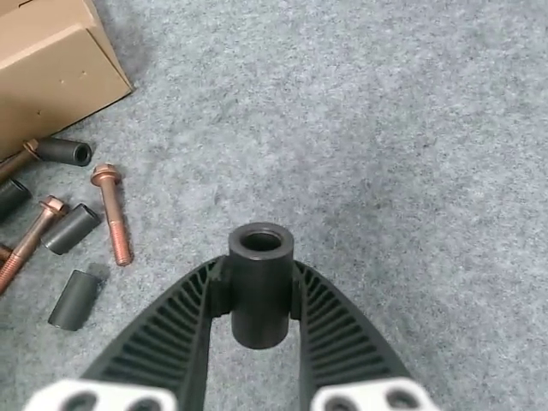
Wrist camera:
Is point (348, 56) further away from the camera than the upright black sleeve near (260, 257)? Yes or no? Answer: Yes.
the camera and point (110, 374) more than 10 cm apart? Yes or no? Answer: No.
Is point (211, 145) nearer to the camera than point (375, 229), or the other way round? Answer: point (375, 229)
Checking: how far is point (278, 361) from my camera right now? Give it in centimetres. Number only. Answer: 22.0
